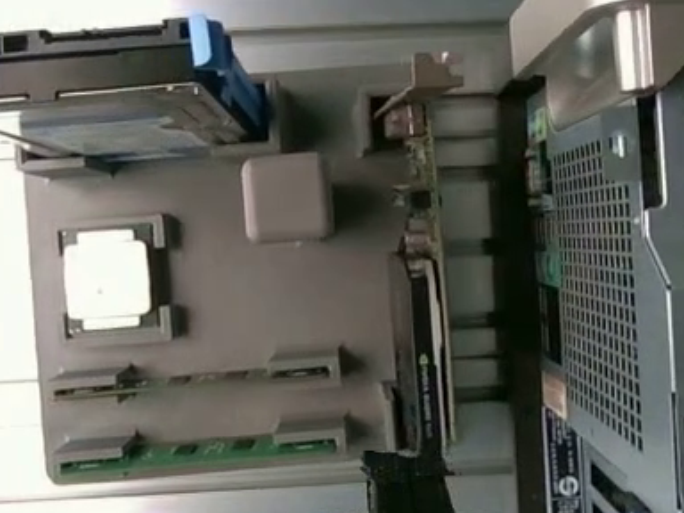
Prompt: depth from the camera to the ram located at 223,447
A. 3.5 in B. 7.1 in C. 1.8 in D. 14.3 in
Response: D. 14.3 in

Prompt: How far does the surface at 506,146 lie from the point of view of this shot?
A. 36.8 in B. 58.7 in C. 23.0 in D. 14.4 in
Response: D. 14.4 in

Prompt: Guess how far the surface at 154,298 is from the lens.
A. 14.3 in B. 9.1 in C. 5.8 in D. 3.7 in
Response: A. 14.3 in

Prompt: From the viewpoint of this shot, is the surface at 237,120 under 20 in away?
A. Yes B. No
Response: A. Yes

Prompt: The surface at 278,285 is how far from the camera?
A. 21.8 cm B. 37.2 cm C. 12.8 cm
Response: B. 37.2 cm

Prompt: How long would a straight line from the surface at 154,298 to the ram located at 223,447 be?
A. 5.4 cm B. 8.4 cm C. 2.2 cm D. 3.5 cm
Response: B. 8.4 cm

